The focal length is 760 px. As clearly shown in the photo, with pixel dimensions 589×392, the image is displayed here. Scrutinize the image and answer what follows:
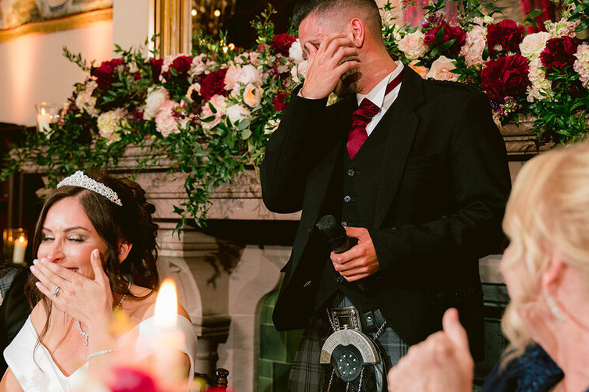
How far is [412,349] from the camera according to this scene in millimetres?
1183

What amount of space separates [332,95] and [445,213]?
2.05 feet

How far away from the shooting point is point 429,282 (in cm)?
207

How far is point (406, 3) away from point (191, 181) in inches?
47.1

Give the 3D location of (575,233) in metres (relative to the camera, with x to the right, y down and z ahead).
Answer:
(0.42, 0.06, 1.15)

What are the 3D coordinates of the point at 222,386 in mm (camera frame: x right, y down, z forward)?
(-266, 702, 2814)

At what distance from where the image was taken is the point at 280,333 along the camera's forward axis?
4.19 metres

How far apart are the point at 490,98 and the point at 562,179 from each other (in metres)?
1.66

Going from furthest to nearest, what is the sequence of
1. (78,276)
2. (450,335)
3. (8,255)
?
(8,255)
(78,276)
(450,335)

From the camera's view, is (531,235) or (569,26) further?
(569,26)

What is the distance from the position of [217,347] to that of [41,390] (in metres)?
2.08

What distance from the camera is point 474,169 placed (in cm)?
205

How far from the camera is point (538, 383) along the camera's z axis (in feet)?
4.78

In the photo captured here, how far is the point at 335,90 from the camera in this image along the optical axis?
228 centimetres

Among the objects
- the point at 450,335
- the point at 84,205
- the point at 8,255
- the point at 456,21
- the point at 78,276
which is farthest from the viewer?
the point at 8,255

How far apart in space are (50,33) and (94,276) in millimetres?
4577

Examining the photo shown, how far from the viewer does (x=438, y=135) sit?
6.96 ft

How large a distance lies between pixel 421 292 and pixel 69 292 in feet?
3.11

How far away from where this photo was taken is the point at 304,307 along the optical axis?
2.25 m

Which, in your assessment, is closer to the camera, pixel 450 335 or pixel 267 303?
pixel 450 335

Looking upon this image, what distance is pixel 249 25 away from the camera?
4452 mm

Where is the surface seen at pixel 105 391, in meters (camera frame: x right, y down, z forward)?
(-0.15, 0.16, 0.62)

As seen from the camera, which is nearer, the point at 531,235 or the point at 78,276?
the point at 531,235
